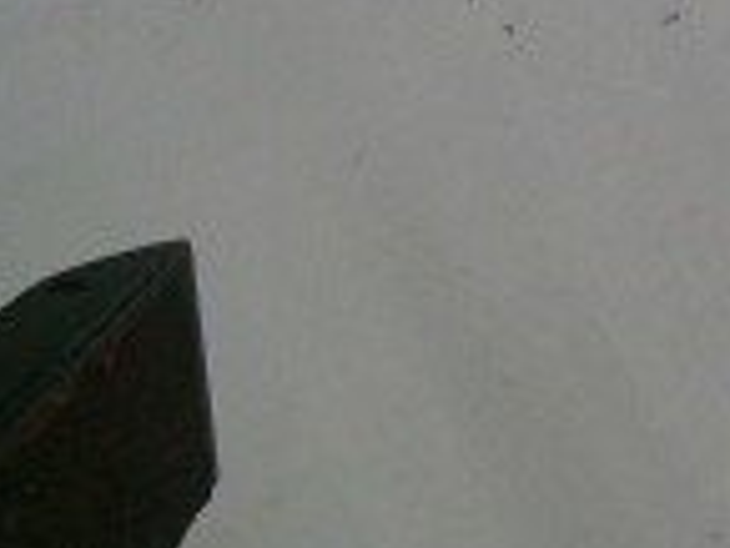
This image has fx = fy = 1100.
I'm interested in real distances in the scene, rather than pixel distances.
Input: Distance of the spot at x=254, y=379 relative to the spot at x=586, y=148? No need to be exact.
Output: 10 centimeters.
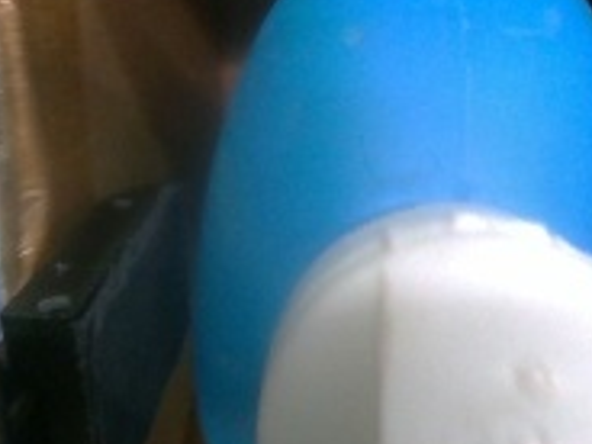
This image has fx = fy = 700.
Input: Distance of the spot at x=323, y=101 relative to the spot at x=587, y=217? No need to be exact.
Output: 3 centimeters.
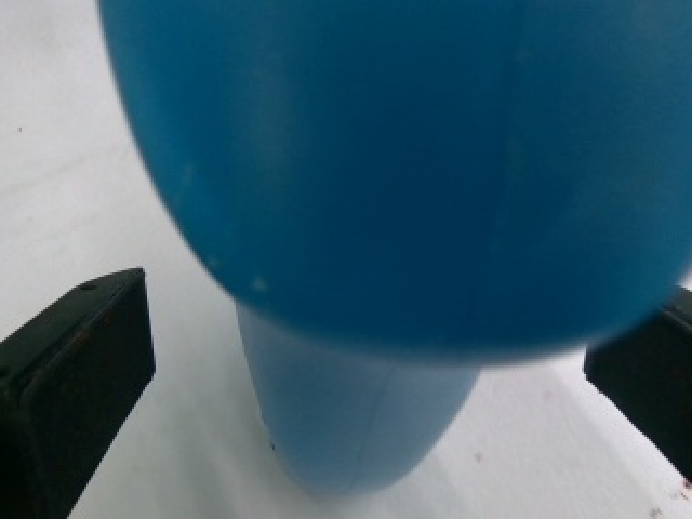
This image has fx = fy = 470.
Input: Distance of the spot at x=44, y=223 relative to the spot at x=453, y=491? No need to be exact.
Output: 19 centimeters.
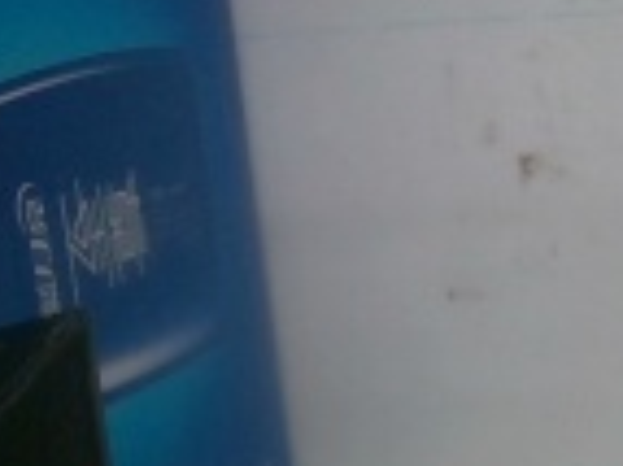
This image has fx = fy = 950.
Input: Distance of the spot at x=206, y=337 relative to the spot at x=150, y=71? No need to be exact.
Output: 6 centimeters.
